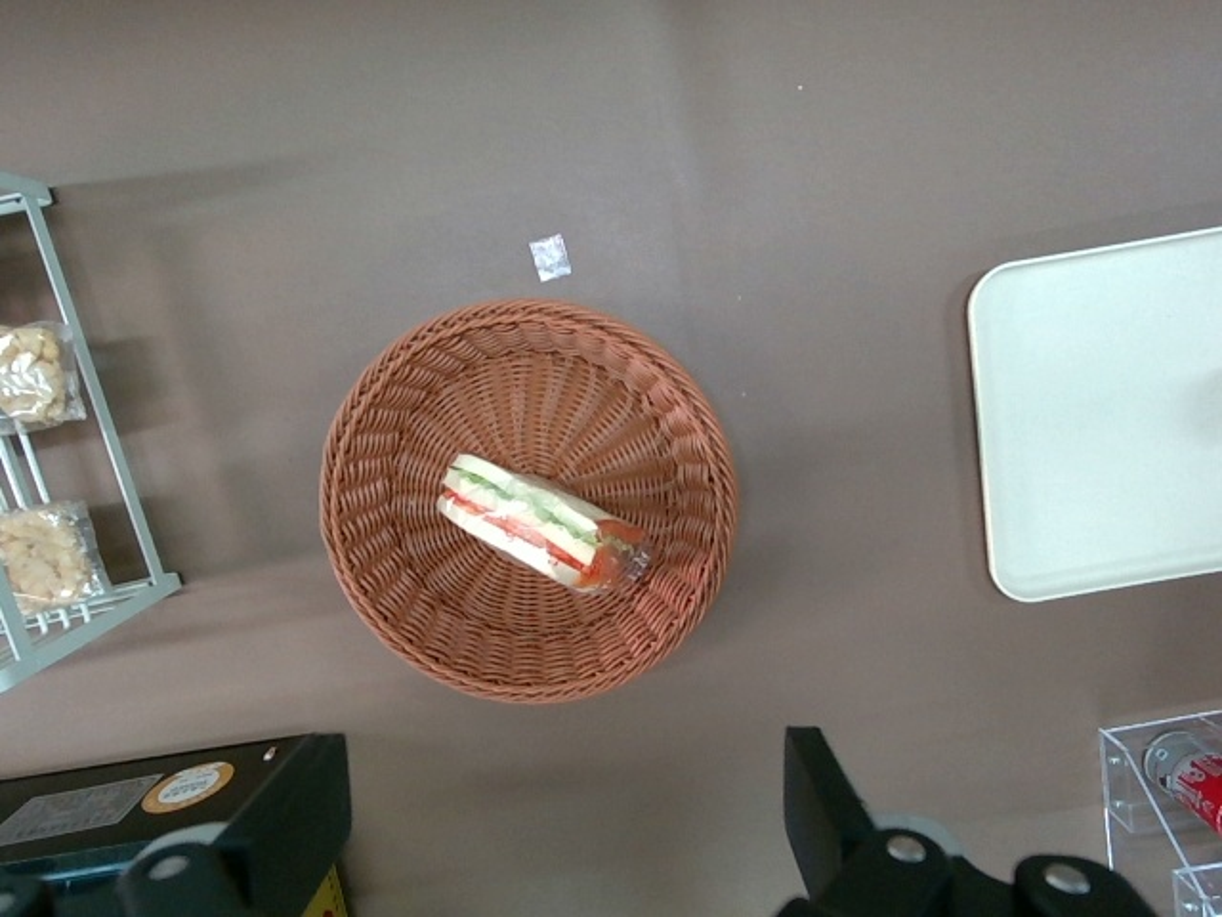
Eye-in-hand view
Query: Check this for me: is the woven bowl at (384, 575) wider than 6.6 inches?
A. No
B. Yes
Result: B. Yes
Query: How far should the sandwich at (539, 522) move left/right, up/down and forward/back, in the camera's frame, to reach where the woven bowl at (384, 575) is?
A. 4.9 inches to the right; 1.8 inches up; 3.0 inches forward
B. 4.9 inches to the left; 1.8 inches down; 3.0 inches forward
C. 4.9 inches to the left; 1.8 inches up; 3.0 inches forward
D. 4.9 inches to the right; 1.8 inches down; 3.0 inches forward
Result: B. 4.9 inches to the left; 1.8 inches down; 3.0 inches forward
